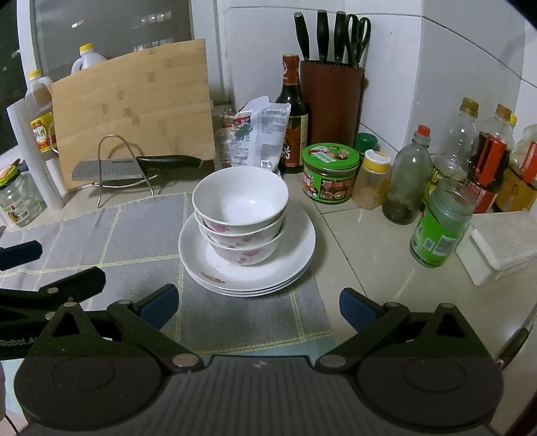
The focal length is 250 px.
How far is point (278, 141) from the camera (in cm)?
44.4
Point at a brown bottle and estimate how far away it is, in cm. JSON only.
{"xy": [295, 141], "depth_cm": 45.9}
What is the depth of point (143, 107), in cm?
40.2
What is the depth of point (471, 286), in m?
0.285
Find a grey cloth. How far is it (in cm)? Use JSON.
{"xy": [131, 239], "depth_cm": 38.7}
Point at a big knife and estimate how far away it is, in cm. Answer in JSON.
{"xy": [126, 168], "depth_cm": 43.5}
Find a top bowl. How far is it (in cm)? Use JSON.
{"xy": [235, 200], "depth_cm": 32.6}
